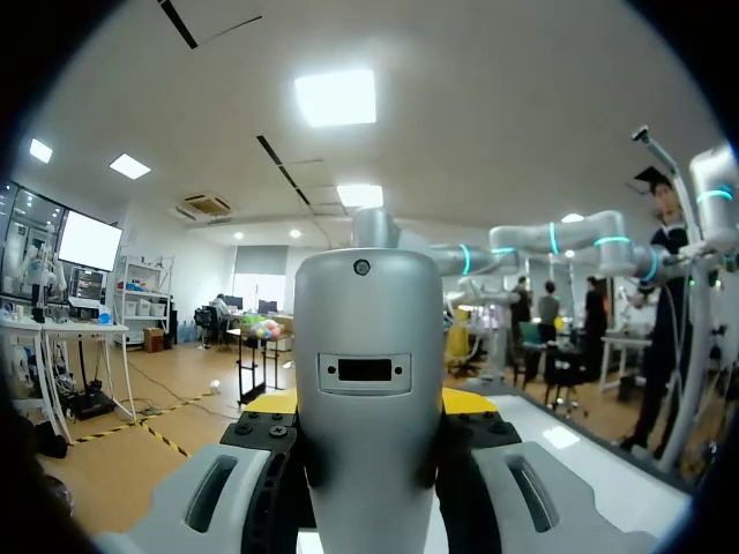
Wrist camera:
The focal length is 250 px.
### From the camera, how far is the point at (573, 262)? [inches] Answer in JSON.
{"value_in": 142}

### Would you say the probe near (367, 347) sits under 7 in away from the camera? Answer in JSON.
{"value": true}

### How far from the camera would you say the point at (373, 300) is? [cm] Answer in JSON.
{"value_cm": 7}

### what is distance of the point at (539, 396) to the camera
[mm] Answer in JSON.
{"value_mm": 2162}

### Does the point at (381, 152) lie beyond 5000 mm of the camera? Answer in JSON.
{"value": false}

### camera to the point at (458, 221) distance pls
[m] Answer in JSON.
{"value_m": 3.93}

